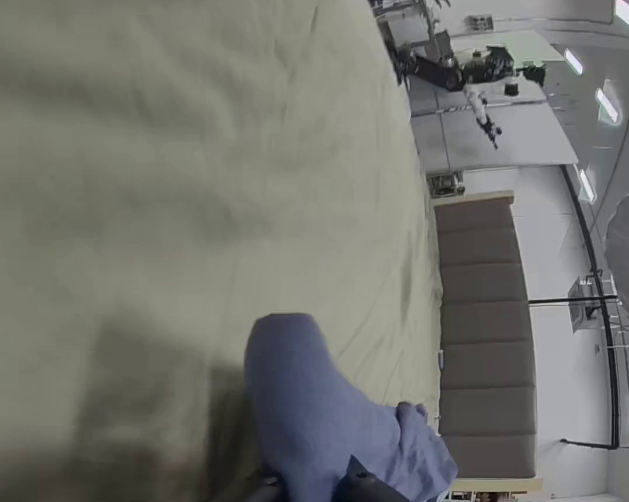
1. Guess how far the surface at (223, 236) is from the lens. In centimetres, please.
13
2. How far apart, point to point, are the surface at (412, 106) and the surface at (223, 236) (centimetres)?
401
3. Checking: how far is the surface at (507, 430) from my camera right now (centimetres)?
85
4. Give me the range from the camera to the surface at (412, 106). In centimetres, please.
357
5. Identify whichever of the surface at (241, 107) and the surface at (354, 220) lies farther from the camera.
surface at (354, 220)
6. which one closer to camera, the surface at (401, 253) or the surface at (253, 29)?
surface at (253, 29)
7. How far would I have to move to get from the surface at (507, 430) to the surface at (241, 107) in a straight line (centimetres)?
116
